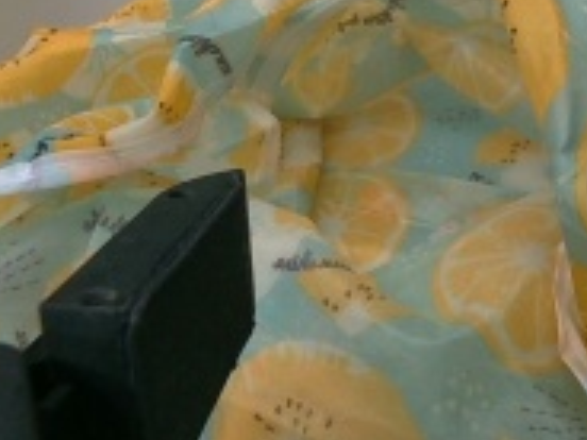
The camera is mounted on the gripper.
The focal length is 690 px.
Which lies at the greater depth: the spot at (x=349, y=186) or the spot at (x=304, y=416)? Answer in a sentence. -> That would be the spot at (x=349, y=186).
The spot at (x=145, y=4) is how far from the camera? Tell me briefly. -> About 27.6 cm.
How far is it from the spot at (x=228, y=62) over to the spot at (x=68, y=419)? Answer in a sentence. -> My estimate is 13.4 cm.
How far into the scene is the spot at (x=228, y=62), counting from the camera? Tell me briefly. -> About 19.4 cm from the camera.
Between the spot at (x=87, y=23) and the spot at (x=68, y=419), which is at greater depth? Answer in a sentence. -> The spot at (x=87, y=23) is further.
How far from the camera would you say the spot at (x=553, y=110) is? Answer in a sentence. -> It's 12.5 cm away.
